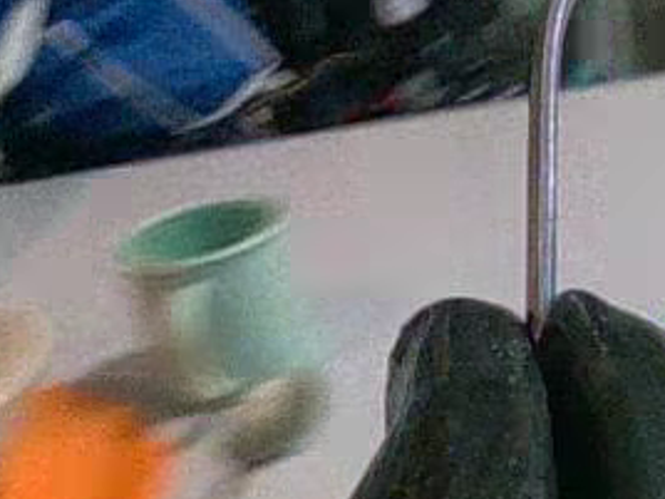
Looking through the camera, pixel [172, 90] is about 0.988 m away.
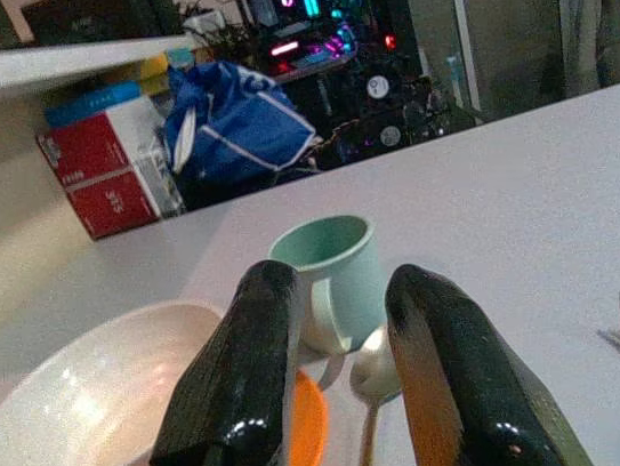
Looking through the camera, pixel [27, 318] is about 0.608 m away.
